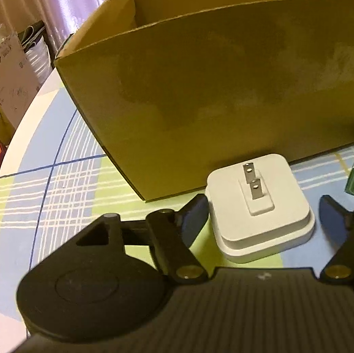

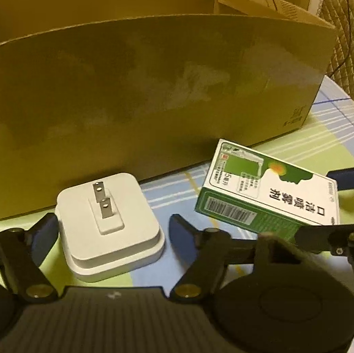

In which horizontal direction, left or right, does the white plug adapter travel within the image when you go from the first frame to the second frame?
left
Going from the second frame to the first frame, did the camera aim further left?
yes
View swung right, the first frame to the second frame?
yes
